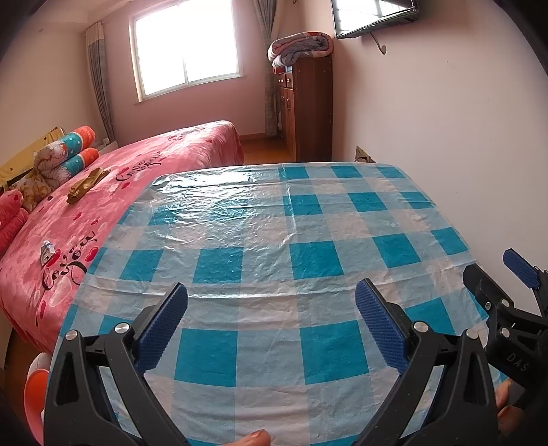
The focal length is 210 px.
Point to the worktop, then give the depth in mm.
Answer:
(260, 220), 301 mm

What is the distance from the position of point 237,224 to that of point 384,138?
2.866ft

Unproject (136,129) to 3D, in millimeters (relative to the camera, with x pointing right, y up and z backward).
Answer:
(-1860, 1308, -2248)

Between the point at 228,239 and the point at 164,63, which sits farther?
the point at 164,63

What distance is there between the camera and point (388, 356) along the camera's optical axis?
0.06m

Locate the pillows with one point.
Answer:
(65, 154)

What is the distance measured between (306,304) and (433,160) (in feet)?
2.22

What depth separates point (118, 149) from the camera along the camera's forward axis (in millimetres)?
1548

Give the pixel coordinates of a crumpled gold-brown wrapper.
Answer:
[86,185]

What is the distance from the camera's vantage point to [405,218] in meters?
0.28

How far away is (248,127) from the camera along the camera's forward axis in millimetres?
2466

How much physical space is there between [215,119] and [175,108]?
581 mm

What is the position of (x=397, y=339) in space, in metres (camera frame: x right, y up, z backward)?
(0.049, -0.045, -0.061)

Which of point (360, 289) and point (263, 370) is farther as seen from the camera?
point (263, 370)

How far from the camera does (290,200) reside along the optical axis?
1.103 ft

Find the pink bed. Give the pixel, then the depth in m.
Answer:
[144,172], 0.788 m

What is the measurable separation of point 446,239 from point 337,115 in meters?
1.40

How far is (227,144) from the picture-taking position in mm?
1318

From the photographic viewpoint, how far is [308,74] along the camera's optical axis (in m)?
1.22

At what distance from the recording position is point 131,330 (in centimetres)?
6.2

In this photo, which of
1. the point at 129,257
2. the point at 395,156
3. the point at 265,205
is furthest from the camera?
the point at 395,156
